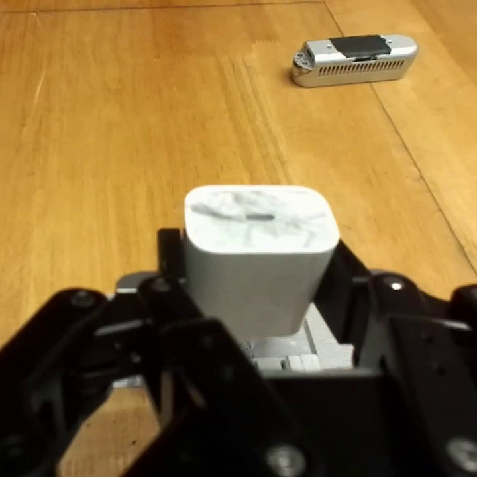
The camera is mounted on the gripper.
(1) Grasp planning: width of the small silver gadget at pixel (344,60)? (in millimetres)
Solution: 31
